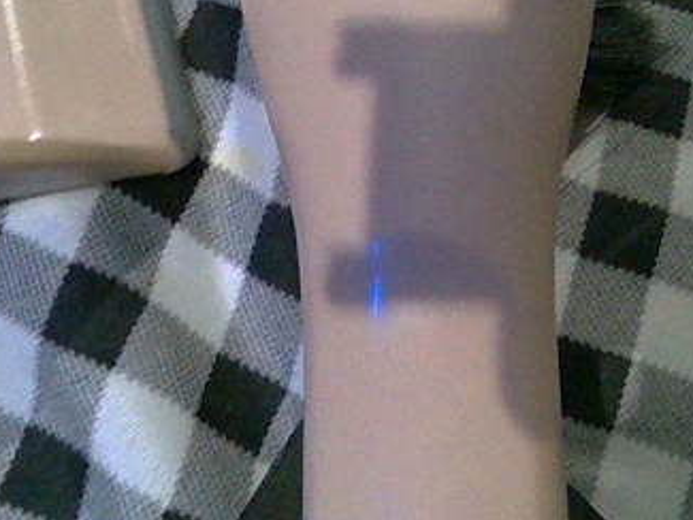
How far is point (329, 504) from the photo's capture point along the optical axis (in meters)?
0.075

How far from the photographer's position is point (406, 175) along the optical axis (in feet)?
0.256

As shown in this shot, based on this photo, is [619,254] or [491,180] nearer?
[491,180]

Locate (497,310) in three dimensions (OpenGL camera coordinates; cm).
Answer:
(1.4, -0.5, -7.7)

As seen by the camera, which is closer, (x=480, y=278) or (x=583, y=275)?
(x=480, y=278)

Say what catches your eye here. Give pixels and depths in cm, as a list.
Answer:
- pink brush handle (429, 273): 7.6 cm

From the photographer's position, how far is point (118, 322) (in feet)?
0.371

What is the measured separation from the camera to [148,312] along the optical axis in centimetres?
11.4

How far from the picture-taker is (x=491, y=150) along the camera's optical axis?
7.9cm

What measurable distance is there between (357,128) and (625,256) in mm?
56

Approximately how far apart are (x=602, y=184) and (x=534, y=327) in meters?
0.050

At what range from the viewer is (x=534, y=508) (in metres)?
0.074

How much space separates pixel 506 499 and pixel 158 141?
6.3 cm

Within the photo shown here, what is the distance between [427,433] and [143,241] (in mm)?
58

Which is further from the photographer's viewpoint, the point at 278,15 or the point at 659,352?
the point at 659,352

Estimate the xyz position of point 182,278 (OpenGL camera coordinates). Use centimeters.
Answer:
(-2.2, -0.2, -11.5)

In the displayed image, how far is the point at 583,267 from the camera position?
11.8cm

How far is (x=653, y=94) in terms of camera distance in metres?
0.125
